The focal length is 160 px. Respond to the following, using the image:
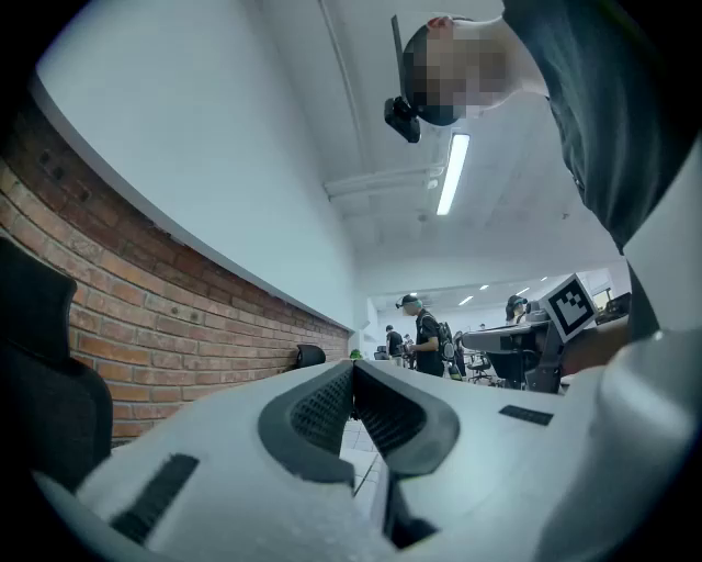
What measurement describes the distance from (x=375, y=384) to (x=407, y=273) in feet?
10.170

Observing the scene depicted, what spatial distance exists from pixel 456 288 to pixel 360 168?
257.2 centimetres

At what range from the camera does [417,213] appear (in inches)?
91.55

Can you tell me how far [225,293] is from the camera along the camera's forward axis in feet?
2.129

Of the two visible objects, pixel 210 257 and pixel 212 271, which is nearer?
pixel 210 257

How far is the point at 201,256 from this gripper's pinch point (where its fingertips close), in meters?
0.759

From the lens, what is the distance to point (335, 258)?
6.339 ft

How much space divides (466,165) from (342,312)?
2494mm

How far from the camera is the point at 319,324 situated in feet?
5.478

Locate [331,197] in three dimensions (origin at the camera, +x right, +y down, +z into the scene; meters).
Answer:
(-0.219, -0.997, 1.873)

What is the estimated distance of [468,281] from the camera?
2634 millimetres

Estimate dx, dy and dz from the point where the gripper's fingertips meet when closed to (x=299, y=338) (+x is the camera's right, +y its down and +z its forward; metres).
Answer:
(-0.411, 0.428, 1.153)

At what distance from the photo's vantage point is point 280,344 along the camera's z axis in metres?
1.004

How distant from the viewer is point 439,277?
2812 mm

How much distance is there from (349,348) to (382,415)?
2883mm

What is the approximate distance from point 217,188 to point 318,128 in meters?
1.491

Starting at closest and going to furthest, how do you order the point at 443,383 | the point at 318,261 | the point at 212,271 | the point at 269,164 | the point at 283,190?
1. the point at 443,383
2. the point at 212,271
3. the point at 269,164
4. the point at 283,190
5. the point at 318,261

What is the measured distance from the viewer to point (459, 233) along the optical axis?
2.923 meters

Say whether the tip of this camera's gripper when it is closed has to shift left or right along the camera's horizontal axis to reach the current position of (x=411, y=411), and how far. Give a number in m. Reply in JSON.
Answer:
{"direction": "right", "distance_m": 0.019}

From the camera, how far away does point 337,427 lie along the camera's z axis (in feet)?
0.273

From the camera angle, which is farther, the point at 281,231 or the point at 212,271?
the point at 281,231

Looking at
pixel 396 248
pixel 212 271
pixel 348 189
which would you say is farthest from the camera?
pixel 396 248

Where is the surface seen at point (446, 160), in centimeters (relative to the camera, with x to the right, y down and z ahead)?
(104.3, -127.4, 139.8)

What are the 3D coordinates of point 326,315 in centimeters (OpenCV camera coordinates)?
(-21.8, 33.8, 150.1)

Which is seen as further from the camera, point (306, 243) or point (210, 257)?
point (306, 243)

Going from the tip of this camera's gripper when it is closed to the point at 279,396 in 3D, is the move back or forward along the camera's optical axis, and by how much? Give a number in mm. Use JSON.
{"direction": "back", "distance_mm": 47}

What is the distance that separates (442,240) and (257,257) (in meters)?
3.280
